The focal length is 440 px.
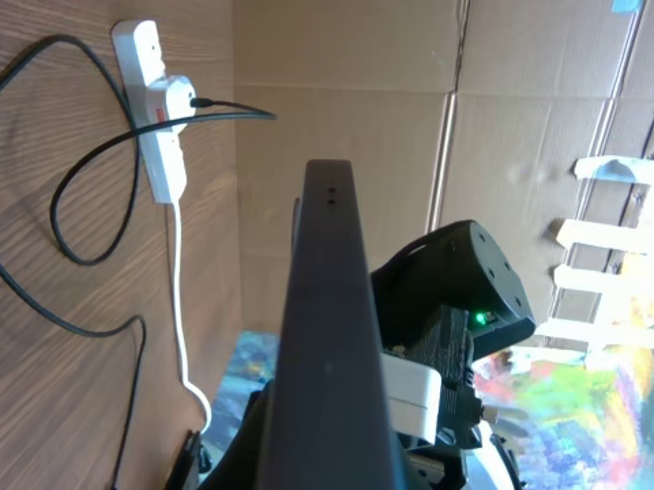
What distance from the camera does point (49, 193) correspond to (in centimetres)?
34.1

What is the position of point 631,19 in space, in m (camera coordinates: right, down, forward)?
(0.586, -0.435, 0.880)

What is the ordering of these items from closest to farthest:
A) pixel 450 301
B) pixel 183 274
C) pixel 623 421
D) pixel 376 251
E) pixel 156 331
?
pixel 450 301, pixel 156 331, pixel 183 274, pixel 376 251, pixel 623 421

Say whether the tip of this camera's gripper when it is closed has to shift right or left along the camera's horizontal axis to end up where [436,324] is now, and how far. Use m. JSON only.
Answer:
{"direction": "right", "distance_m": 0.048}

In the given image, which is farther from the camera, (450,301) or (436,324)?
(450,301)

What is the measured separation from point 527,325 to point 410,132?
785 millimetres

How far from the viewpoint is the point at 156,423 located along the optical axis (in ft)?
1.888

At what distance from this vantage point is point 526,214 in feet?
3.399

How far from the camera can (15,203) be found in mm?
303

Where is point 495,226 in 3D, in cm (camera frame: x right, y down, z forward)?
(38.7, -4.3, 104.6)

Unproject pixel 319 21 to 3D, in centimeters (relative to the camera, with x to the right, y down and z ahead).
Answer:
(-1.6, -44.1, 87.0)

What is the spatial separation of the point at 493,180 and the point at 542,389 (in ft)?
2.016

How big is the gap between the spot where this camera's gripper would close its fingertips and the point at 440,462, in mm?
130

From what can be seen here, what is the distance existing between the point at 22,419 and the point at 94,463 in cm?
13.7

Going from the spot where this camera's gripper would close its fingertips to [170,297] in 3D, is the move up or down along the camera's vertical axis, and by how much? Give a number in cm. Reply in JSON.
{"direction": "down", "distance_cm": 4.0}

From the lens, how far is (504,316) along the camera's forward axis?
220 mm

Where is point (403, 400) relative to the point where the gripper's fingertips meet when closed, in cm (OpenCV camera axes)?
(3.1, 1.6, 4.9)

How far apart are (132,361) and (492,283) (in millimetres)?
436

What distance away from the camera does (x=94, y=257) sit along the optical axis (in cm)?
41.2

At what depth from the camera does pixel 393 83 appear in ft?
3.019

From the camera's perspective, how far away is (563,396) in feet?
4.021

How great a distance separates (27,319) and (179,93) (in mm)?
268

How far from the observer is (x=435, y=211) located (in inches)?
40.27

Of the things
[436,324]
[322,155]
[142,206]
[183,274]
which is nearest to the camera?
[436,324]

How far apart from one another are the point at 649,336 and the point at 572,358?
0.183 m

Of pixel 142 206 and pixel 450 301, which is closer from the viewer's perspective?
pixel 450 301

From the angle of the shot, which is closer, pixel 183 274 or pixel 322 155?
pixel 183 274
